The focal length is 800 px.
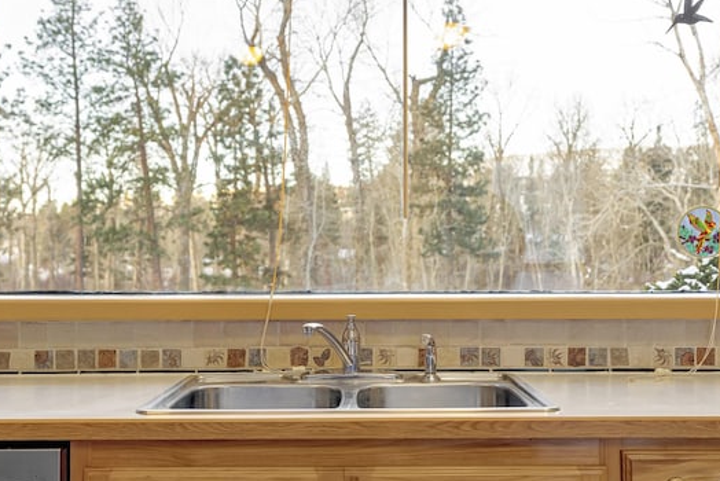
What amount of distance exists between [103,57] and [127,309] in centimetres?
76

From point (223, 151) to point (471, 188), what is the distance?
74 centimetres

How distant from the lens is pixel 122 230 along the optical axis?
93.0 inches

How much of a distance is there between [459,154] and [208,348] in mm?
912

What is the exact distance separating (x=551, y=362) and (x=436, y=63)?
92 cm

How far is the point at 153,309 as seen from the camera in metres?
2.20

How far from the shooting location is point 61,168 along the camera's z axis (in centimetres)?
237

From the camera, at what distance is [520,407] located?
1.80 m

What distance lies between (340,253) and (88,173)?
78 centimetres

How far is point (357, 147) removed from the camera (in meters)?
2.37

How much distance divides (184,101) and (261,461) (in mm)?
1175

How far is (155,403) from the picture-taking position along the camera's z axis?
5.78 feet

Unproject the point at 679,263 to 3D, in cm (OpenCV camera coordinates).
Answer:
(92, 7, 233)

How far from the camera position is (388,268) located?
92.7 inches

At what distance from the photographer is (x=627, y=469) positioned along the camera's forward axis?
1618 millimetres

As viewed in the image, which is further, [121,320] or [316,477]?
[121,320]

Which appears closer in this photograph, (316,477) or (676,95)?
(316,477)

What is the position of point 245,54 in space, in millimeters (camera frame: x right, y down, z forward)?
(-338, -548, 2368)

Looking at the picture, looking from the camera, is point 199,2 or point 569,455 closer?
point 569,455

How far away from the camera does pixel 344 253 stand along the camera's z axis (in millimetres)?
2359

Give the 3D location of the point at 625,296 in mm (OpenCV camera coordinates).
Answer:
(741, 155, 2246)
